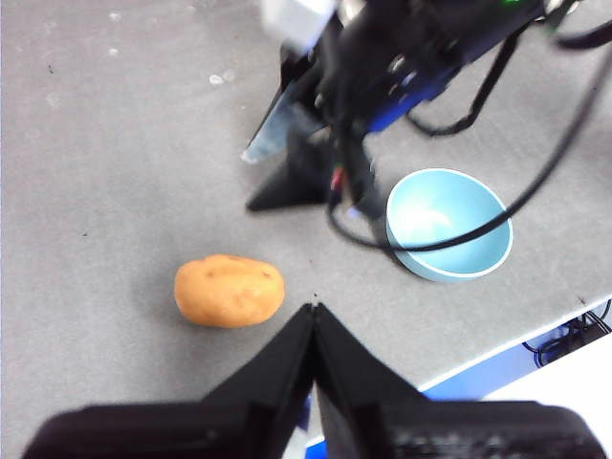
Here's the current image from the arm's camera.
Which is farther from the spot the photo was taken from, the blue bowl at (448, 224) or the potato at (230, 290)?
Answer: the blue bowl
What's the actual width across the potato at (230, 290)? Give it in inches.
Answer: 2.4 inches
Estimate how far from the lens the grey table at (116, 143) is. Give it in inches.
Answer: 18.9 inches
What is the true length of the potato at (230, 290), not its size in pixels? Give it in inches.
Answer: 3.6 inches
